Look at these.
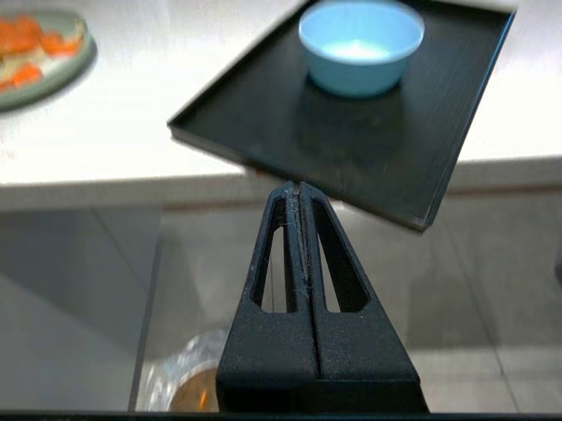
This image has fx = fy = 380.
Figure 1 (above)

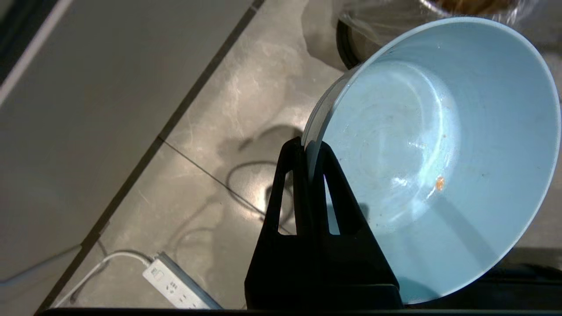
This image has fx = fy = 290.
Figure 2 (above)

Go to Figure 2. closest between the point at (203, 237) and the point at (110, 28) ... the point at (110, 28)
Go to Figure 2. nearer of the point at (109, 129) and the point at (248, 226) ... the point at (109, 129)
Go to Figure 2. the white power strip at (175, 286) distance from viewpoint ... 63.4 centimetres
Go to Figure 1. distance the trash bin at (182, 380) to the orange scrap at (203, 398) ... 10.7 centimetres
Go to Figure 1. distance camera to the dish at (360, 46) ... 43.0 centimetres
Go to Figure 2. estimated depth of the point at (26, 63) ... 22.1 centimetres
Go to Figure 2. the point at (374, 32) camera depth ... 41.0 centimetres
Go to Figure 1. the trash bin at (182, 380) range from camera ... 71.6 centimetres
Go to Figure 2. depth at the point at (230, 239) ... 65.1 centimetres
